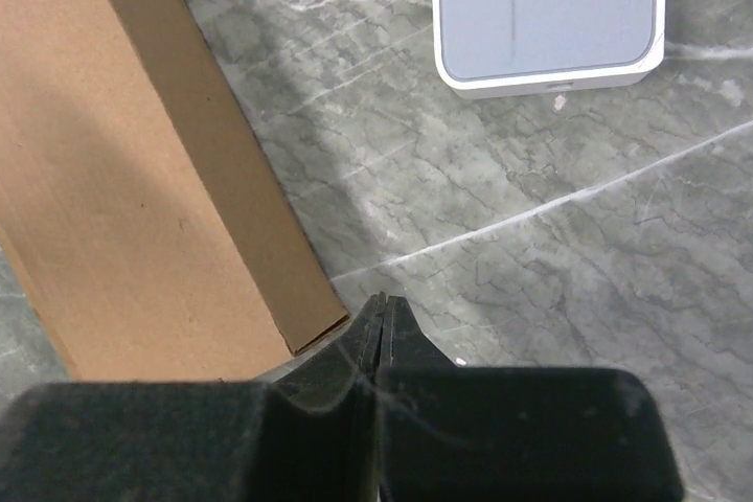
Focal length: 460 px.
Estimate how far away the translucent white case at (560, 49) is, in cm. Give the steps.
Physical span: about 7.0 cm
Edge pixels: (434, 49), (663, 49)
Span in the image = 663 - 434 = 229 px
Depth = focal length * physical span / span in the image = 460 * 7.0 / 229 = 14.1 cm
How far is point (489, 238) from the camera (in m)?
0.18
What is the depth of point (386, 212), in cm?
18.7
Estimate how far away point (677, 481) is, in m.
0.03
